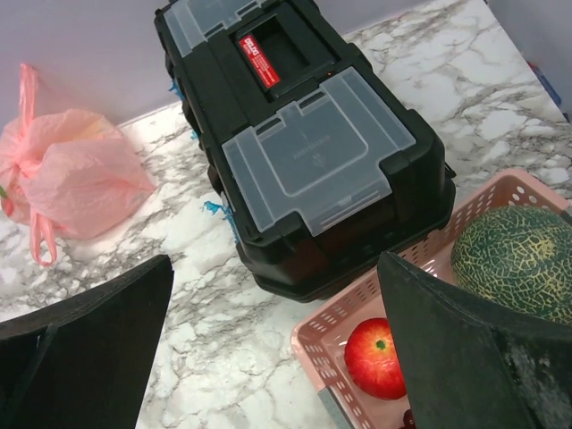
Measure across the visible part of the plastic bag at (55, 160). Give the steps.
Actual span ≈ 26.9 cm
Endpoints: (19, 102), (101, 232)
Span in the image = √((101 − 19)² + (232 − 102)²) = 154 px
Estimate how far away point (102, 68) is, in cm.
61.6
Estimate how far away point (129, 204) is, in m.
0.598
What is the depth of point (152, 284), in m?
0.126
